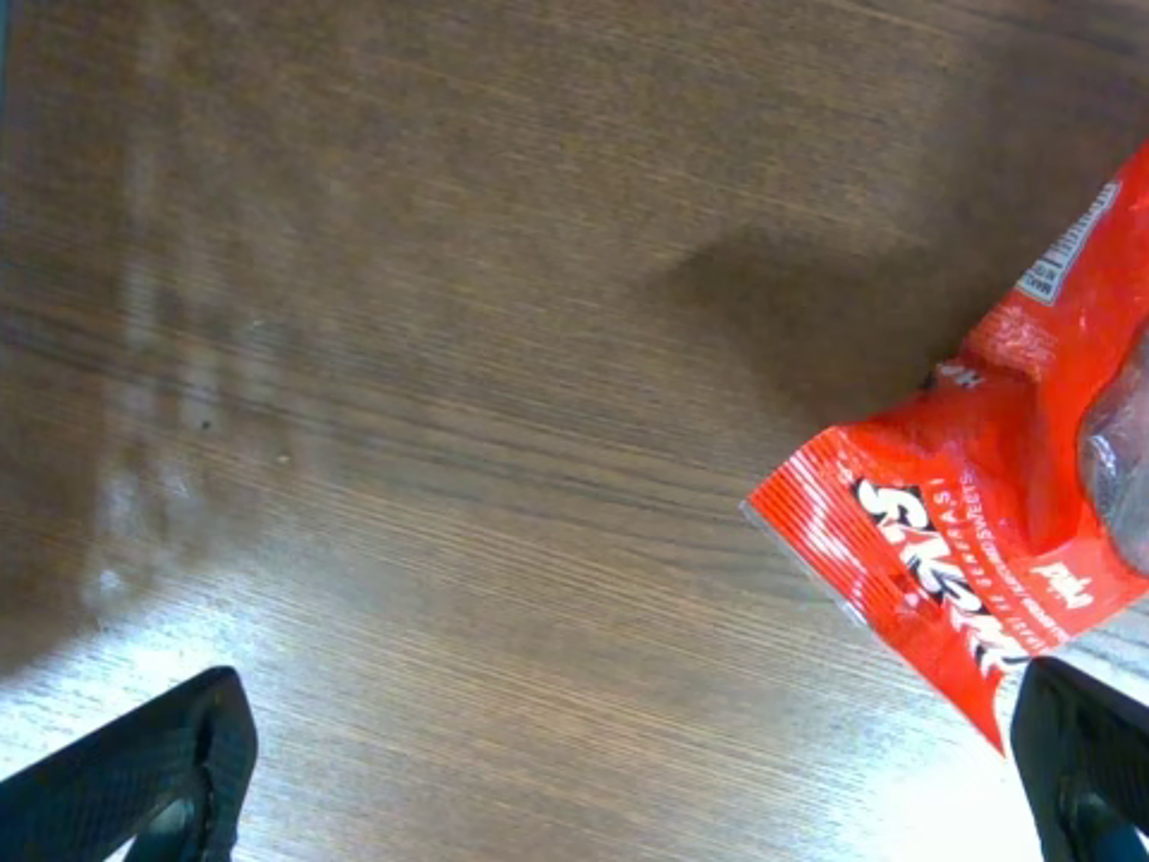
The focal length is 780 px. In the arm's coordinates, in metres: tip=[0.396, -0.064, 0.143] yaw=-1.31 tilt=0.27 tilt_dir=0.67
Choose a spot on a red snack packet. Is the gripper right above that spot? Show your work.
Red snack packet: at (989, 511)
Going straight down, the gripper lands at: (690, 441)
Offset right in the image ≈ 0.072 m
Offset up in the image ≈ -0.002 m
Image right, in the arm's axes = (cos(yaw), sin(yaw)) = (cos(-1.31), sin(-1.31)) = (0.258, -0.966)
Image up, in the arm's axes = (-sin(yaw), cos(yaw)) = (0.966, 0.258)
Move = offset right × image right + offset up × image up = 0.072 × (0.258, -0.966) + (-0.002) × (0.966, 0.258) = (0.017, -0.070) m
Goal = tip + move = (0.396, -0.064) + (0.017, -0.070) = (0.413, -0.134) m
Length of the move = √(0.017² + (-0.070)²) = 0.072 m
Lined up (within 0.02 m)? 0.072 ≥ 0.02, so no
